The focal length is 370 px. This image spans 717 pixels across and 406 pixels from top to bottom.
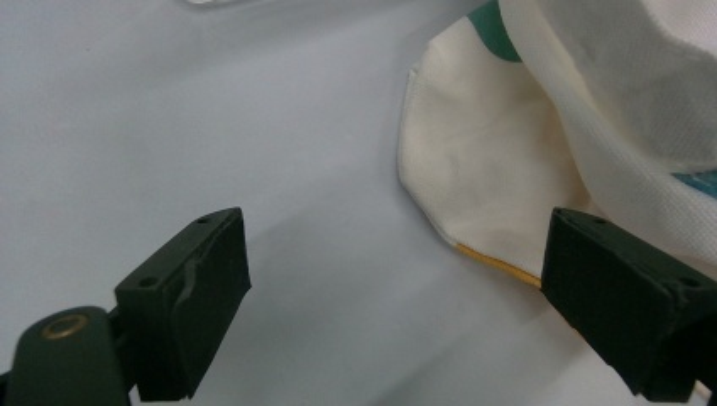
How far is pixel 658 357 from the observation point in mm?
65

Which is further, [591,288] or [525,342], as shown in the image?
[525,342]

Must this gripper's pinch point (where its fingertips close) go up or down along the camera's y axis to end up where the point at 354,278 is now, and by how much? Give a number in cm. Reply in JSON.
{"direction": "down", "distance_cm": 2.0}

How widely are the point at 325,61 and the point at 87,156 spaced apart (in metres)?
0.089

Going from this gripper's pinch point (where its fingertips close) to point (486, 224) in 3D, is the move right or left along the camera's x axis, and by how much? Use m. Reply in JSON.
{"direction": "right", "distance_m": 0.040}

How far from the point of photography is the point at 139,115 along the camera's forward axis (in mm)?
125

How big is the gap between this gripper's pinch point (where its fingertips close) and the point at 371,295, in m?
0.037

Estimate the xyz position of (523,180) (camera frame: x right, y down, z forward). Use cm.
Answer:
(6.3, -0.9, 14.0)

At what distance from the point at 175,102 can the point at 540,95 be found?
13.8 centimetres

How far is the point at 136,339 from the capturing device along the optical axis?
64 millimetres

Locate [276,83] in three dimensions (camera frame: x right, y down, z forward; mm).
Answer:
(-31, -45, 137)

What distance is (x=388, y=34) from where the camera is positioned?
0.149 metres

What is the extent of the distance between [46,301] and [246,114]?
87mm

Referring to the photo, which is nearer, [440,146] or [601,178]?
[601,178]

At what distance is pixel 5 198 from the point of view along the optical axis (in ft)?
0.375

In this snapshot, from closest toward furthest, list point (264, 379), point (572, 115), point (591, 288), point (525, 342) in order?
1. point (591, 288)
2. point (572, 115)
3. point (264, 379)
4. point (525, 342)

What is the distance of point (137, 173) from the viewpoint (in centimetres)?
12.4

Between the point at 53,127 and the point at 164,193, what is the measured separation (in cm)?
4.0

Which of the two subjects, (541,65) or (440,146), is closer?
(541,65)

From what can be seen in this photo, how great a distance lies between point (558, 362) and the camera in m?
0.153

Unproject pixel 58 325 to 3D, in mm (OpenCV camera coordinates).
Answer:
(-50, 20, 61)

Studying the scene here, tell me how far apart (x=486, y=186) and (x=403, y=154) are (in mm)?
34

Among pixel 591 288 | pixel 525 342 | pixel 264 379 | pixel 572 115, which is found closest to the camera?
pixel 591 288

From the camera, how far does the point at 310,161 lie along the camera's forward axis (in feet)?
0.451

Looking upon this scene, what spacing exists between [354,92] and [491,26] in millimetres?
58

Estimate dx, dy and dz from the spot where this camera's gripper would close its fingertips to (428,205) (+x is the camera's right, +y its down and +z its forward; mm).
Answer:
(16, -7, 23)

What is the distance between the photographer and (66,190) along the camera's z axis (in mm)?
118
